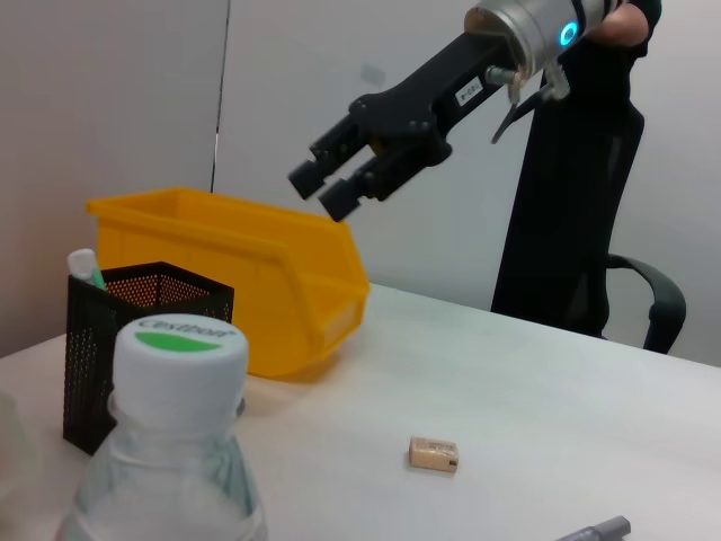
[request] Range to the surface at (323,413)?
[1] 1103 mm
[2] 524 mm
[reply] 2
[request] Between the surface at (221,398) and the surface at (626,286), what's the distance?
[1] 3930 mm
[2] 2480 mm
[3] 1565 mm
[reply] 2
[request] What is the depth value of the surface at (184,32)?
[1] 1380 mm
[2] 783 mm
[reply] 2
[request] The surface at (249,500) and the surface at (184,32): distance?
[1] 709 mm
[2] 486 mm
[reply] 1
